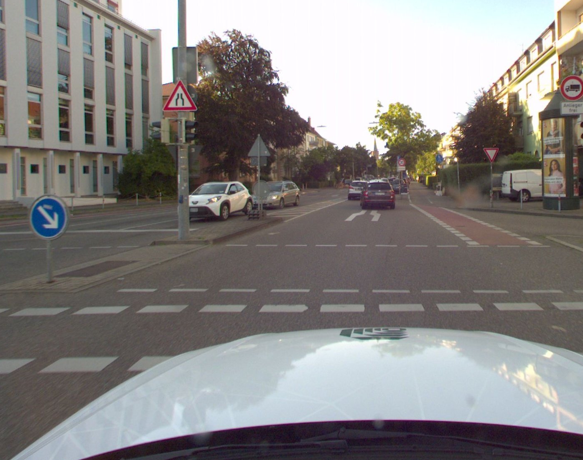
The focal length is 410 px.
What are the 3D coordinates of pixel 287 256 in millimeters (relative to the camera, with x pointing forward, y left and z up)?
(8455, 11, -497)

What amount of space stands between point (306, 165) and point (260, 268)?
63.2 metres

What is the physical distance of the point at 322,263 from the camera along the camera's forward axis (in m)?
7.58

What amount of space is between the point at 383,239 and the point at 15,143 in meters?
28.7

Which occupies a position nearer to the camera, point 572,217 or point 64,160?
point 572,217

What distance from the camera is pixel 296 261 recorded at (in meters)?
7.82

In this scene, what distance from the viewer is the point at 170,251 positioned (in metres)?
9.61

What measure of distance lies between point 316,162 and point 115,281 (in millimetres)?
62903

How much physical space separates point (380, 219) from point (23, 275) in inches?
436

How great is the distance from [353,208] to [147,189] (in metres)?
22.7

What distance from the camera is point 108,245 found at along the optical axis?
1140cm

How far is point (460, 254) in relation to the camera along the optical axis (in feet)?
26.2

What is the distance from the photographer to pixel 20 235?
49.9ft

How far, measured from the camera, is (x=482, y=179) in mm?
24570

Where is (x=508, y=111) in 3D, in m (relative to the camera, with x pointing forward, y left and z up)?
(32.90, -19.74, 10.42)

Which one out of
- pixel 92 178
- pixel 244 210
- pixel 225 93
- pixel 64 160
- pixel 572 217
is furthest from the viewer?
pixel 225 93

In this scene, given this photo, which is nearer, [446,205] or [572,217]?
[572,217]

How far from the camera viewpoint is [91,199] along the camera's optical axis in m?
36.2

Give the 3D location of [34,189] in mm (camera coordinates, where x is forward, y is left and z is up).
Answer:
(33126, 17988, 3173)

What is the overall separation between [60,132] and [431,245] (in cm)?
3432

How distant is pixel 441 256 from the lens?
774cm

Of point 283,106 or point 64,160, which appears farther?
point 283,106

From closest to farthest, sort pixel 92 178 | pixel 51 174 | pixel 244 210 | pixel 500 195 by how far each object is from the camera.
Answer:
pixel 244 210
pixel 500 195
pixel 51 174
pixel 92 178
